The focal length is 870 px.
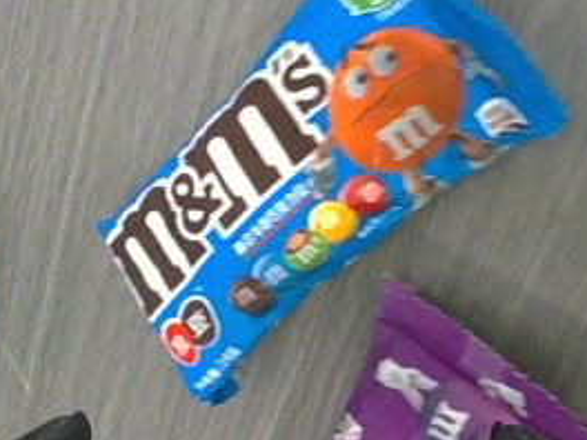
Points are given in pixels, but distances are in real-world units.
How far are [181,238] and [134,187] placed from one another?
0.043 metres

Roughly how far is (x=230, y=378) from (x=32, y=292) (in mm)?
87

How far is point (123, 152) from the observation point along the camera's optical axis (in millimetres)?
258

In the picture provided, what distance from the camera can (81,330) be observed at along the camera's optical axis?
0.275 m

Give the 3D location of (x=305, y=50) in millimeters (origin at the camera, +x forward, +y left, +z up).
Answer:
(204, -3, 38)

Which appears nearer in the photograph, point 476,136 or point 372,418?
point 476,136

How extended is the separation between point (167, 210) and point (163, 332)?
0.108 ft

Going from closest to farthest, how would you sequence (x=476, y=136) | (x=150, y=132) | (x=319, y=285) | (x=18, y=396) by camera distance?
(x=476, y=136) < (x=319, y=285) < (x=150, y=132) < (x=18, y=396)

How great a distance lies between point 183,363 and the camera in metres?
0.229

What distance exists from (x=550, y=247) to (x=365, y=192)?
44 millimetres

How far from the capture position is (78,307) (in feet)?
0.900

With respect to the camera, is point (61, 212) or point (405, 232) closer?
point (405, 232)

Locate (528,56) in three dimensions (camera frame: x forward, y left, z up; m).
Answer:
(0.198, -0.052, 0.036)

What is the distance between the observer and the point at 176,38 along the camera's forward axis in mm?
244

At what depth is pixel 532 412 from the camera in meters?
0.193

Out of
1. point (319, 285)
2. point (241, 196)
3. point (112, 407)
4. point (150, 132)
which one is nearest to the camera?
point (241, 196)

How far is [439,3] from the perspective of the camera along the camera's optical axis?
192 millimetres

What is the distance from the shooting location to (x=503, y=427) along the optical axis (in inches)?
5.32

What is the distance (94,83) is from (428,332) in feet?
0.407

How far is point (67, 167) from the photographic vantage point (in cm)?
26.9

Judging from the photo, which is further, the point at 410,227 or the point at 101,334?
the point at 101,334

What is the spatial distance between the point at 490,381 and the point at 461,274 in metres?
0.027

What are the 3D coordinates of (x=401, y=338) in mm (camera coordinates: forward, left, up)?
(209, -26, -29)
